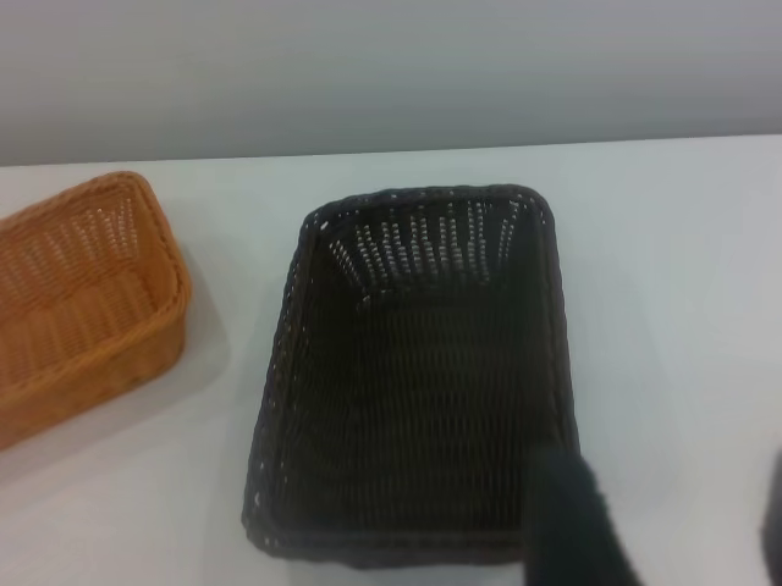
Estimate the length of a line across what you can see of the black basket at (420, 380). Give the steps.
True size: about 18.9 cm
Edge pixels: (265, 381), (569, 372)
Size in pixels = sqrt((569 - 265)^2 + (381 - 372)^2) = 304 px
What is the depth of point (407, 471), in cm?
50.9
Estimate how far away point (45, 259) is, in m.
0.65
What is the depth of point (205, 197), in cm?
74.2
